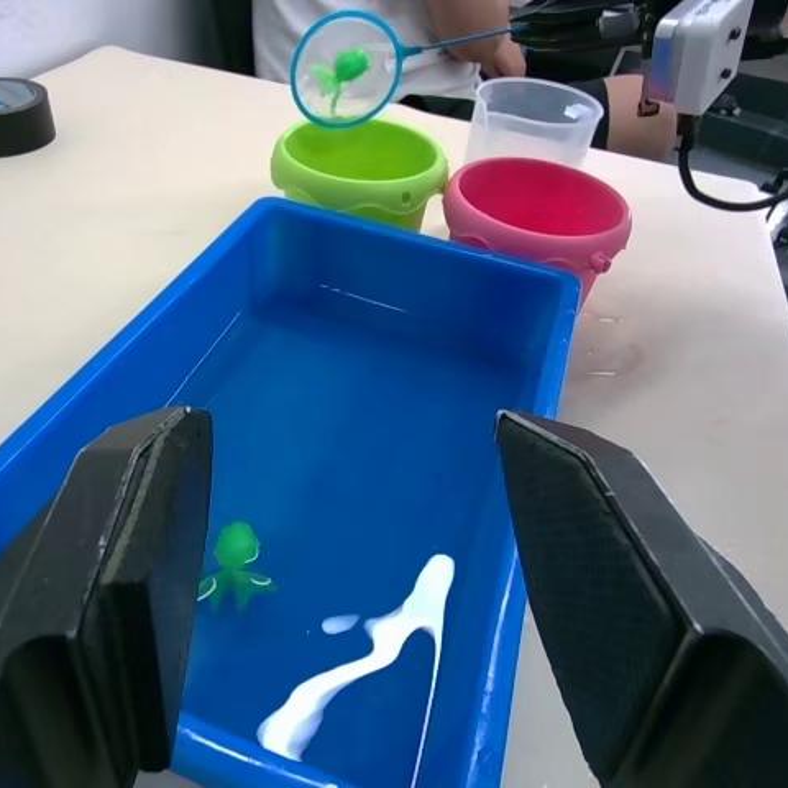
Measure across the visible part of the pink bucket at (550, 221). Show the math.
Actual size ≈ 10.2 cm
Edge pixels: (455, 175), (616, 253)
Size in pixels = √((616 - 455)² + (253 - 175)²) = 179 px
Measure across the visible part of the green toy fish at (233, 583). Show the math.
Actual size ≈ 2.7 cm
Edge pixels: (217, 541), (242, 607)
Size in pixels = √((242 - 217)² + (607 - 541)²) = 71 px
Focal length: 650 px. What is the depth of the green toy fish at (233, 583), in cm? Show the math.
Distance = focal length × actual size / size in pixels = 650 × 2.7 / 71 = 24.7 cm
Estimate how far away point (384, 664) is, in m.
0.23
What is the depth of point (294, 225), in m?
0.37
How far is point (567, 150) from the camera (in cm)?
42.3
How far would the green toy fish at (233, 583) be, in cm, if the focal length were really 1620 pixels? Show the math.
Distance = focal length × actual size / size in pixels = 1620 × 2.7 / 71 = 61.6 cm
